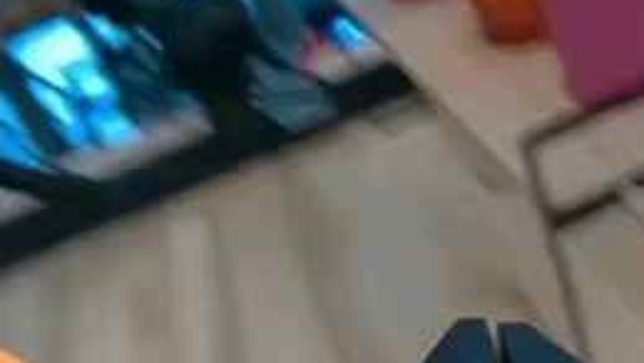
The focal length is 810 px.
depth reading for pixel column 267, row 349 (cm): 54.6
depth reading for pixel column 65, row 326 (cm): 66.0
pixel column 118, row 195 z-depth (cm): 77.1
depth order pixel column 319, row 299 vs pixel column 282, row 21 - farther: pixel column 282, row 21
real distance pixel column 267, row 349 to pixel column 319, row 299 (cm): 5.2
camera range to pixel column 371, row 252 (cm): 59.3
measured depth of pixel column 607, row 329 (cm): 44.6
